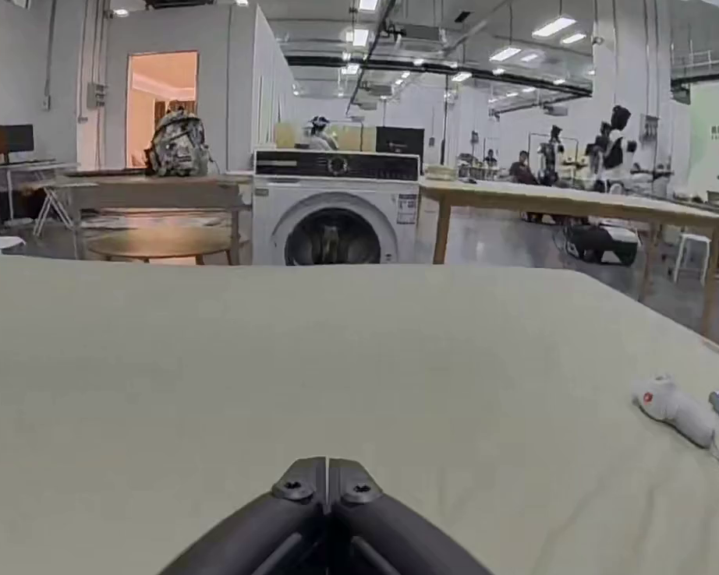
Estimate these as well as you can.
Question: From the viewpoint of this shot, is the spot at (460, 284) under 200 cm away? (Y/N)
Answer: Y

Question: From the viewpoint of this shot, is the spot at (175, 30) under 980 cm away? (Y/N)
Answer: Y

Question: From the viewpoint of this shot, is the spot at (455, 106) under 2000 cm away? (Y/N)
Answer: Y

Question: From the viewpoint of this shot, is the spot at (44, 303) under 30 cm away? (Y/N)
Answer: N

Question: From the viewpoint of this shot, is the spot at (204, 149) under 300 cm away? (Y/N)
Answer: Y

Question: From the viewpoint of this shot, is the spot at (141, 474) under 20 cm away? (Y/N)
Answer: N

